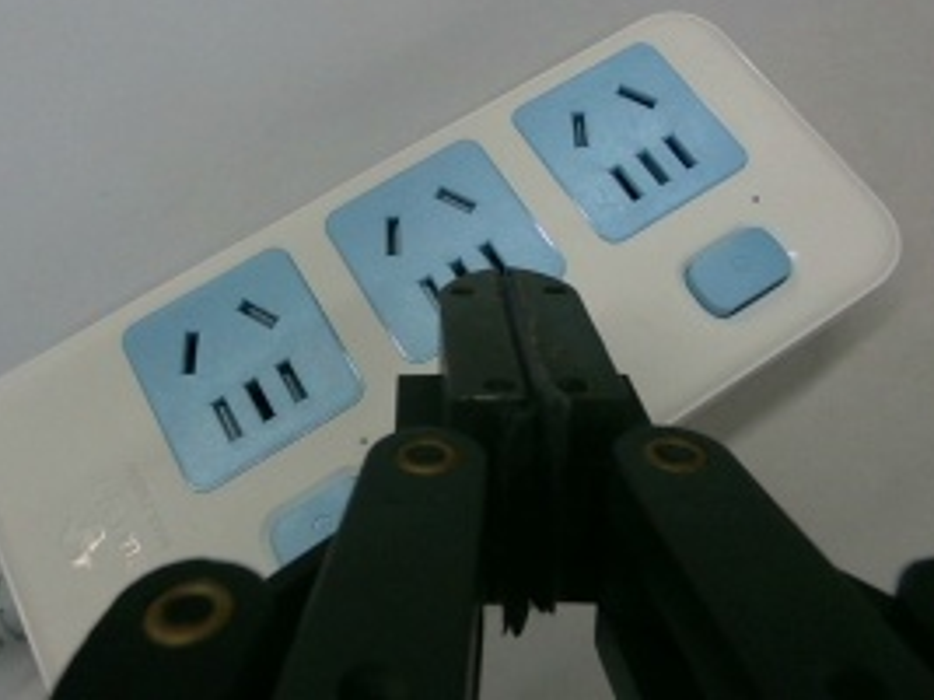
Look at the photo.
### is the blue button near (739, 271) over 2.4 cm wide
Nope

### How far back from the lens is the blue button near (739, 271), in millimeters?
136 mm

